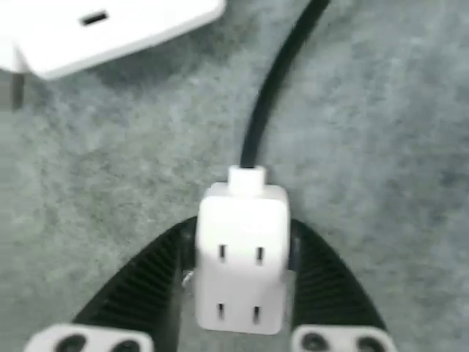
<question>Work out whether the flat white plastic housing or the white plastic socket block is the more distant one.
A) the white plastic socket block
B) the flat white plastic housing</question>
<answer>A</answer>
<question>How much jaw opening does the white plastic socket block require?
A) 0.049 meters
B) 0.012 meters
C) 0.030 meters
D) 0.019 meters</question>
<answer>C</answer>
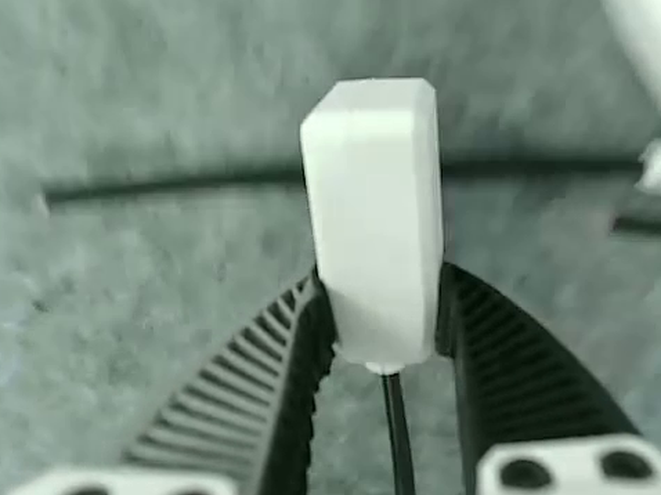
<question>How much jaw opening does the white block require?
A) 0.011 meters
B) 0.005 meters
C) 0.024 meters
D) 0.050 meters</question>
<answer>C</answer>
